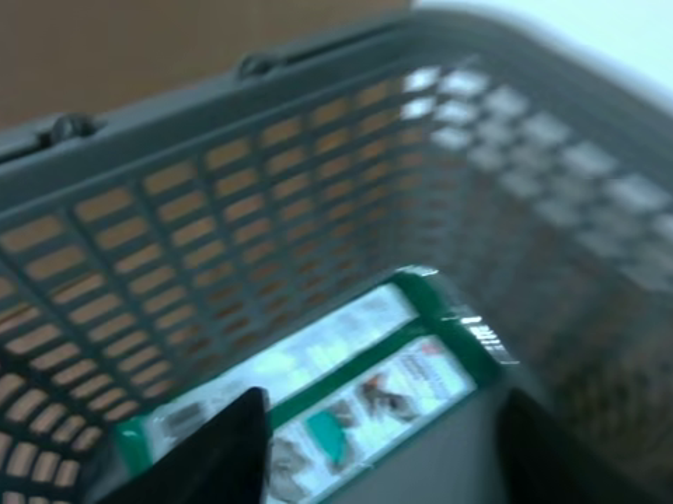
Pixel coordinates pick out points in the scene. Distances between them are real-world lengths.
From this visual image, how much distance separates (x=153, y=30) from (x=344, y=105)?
231mm

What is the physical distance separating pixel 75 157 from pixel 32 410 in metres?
0.189

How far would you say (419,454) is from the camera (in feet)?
1.173

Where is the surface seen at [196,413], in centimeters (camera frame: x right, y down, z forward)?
(-11.3, 13.2, 38.3)

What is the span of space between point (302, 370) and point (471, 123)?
0.812 feet

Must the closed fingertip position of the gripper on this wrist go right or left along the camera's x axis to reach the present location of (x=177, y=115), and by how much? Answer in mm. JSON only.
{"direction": "left", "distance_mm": 92}

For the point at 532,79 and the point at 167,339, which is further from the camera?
the point at 167,339

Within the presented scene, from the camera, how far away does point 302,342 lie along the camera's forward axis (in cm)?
42.1

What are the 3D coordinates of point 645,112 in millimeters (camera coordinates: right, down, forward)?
(152, -69, 209)

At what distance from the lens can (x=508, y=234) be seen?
13.58 inches

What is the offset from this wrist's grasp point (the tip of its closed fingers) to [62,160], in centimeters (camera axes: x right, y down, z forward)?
(-14.2, -7.9, 14.1)

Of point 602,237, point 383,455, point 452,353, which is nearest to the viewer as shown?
point 602,237

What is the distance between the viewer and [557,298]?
32.9cm

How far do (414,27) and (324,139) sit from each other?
0.092 meters

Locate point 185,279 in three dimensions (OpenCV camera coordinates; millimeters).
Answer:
(-105, 19, 333)

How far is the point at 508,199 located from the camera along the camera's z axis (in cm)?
32.8

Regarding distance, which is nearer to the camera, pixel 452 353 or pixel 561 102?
pixel 561 102

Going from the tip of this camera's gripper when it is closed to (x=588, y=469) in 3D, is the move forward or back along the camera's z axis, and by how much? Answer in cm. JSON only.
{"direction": "back", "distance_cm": 3.5}

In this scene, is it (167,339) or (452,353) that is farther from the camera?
(452,353)

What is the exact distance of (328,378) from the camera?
397 millimetres

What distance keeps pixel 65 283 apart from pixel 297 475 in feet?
0.689

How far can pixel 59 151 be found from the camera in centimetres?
23.3

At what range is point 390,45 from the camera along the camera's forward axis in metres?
0.288

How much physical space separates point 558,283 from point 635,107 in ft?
0.482

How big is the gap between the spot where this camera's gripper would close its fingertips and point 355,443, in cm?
29.2

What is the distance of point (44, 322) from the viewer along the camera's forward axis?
0.292 m

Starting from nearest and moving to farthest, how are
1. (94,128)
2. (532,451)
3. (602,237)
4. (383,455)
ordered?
(532,451), (94,128), (602,237), (383,455)
